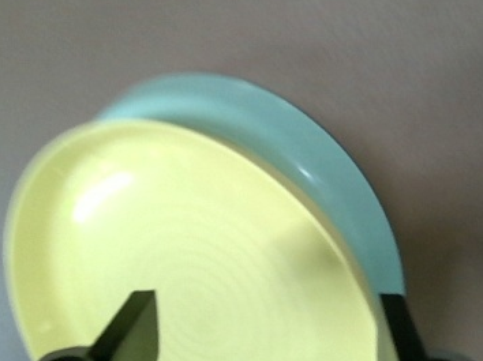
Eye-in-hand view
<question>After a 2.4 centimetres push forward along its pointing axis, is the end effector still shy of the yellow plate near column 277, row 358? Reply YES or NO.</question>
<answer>YES.</answer>
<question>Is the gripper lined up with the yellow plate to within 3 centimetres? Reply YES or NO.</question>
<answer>NO.</answer>
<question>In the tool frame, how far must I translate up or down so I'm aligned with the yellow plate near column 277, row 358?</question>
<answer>Down by 4.1 centimetres.</answer>
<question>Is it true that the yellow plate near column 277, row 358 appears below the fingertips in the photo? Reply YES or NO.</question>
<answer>YES.</answer>
